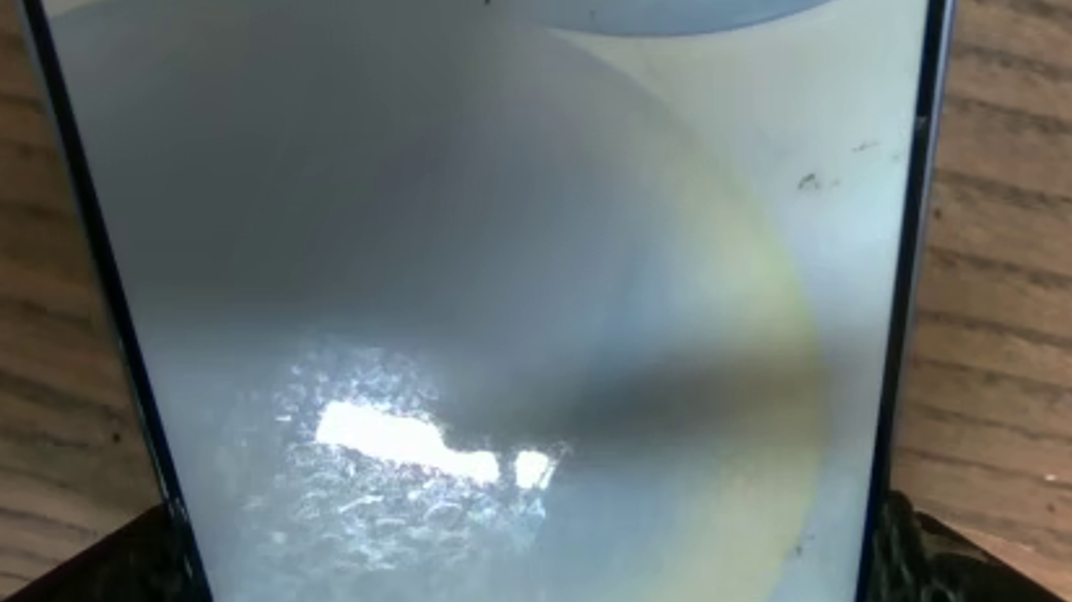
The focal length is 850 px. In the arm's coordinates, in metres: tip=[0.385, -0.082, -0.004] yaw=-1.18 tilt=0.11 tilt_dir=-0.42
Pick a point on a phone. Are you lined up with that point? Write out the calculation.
Phone: at (489, 42)
Going straight down, the gripper lands at: (538, 548)
Gap right in the picture ≈ -0.005 m
Gap up in the picture ≈ 0.056 m
Picture right, in the arm's axes = (cos(yaw), sin(yaw)) = (cos(-1.18), sin(-1.18)) = (0.381, -0.925)
Picture up, in the arm's axes = (-sin(yaw), cos(yaw)) = (0.925, 0.381)
Move = gap right · picture right + gap up · picture up = -0.005 · (0.381, -0.925) + 0.056 · (0.925, 0.381) = (0.050, 0.026) m
New position = tip + move = (0.385, -0.082) + (0.050, 0.026) = (0.435, -0.056) m
Length of the move = √(0.050² + 0.026²) = 0.056 m
Lined up (within 0.02 m)? 0.056 ≥ 0.02, so no
